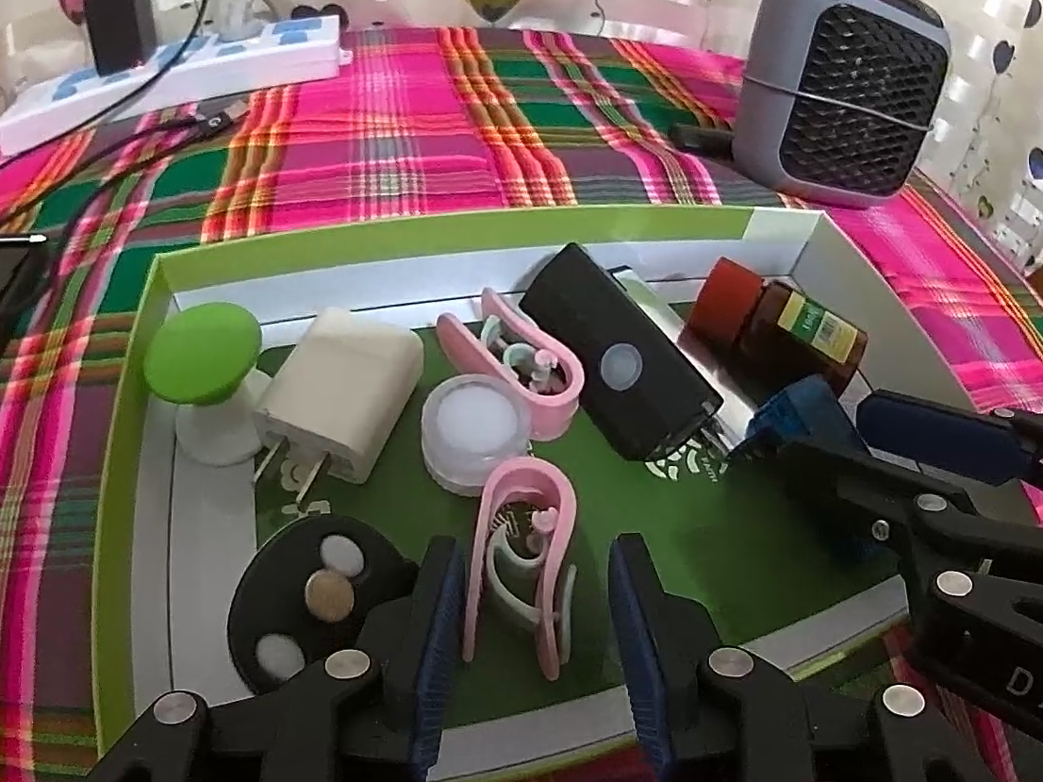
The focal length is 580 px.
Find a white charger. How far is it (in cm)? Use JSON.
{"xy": [339, 394], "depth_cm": 13.7}
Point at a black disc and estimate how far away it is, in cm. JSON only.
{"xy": [316, 597], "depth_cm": 9.9}
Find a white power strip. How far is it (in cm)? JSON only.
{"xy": [181, 75], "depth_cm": 26.9}
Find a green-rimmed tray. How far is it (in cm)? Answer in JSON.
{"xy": [146, 366], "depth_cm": 12.2}
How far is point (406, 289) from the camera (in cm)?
17.8
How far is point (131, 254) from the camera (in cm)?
18.7
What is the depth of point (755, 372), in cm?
17.6
